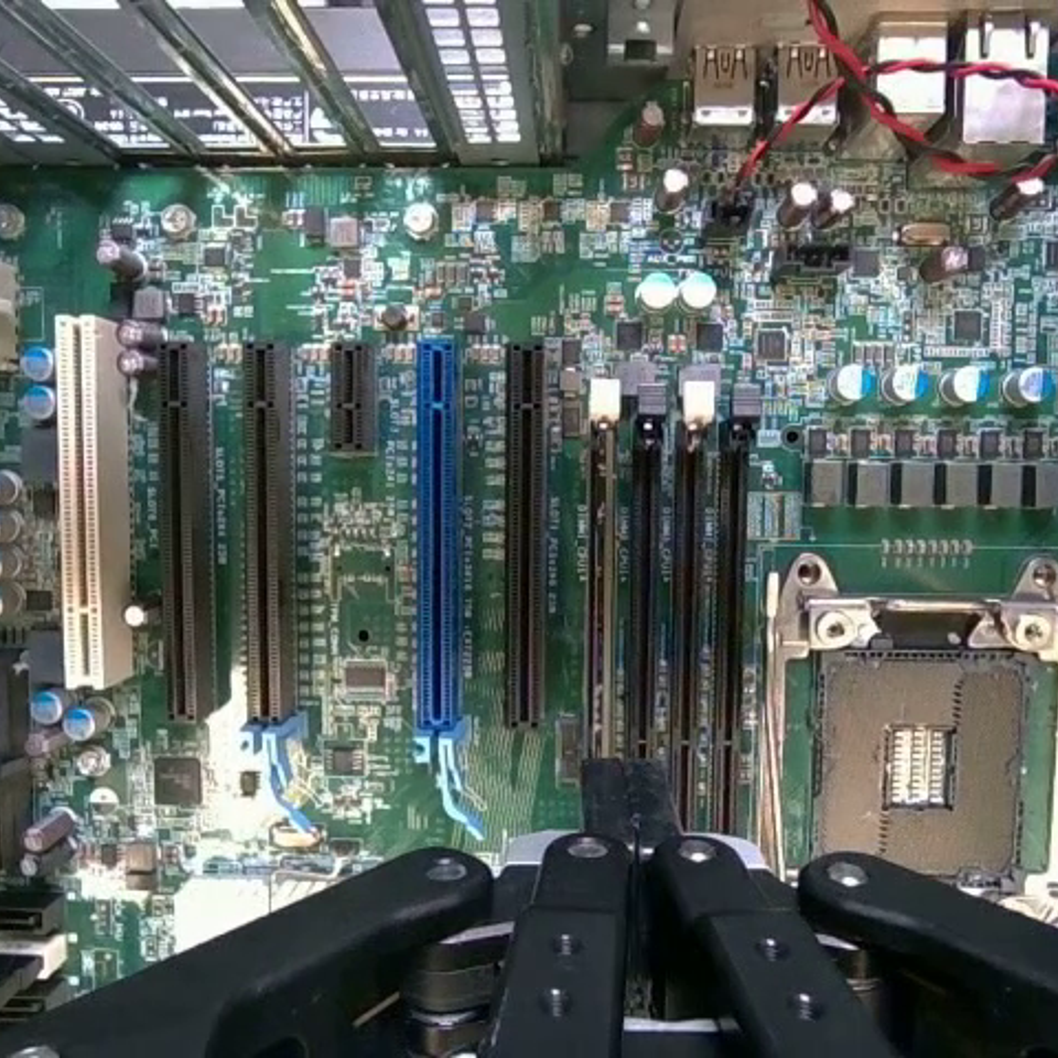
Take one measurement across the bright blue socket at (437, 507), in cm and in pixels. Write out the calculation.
Actual span ≈ 9.0 cm
Endpoints: (437, 338), (437, 735)
Span in the image = 735 - 338 = 397 px
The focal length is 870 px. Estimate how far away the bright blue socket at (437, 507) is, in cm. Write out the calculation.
Distance from the camera = focal length × actual span / span in the image = 870 × 9.0 / 397 = 19.7 cm
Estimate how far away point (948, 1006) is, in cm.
9.0
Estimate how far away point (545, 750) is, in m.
0.21
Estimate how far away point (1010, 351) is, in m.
0.20
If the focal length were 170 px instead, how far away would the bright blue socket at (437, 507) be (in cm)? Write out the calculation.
Distance from the camera = focal length × actual span / span in the image = 170 × 9.0 / 397 = 3.9 cm
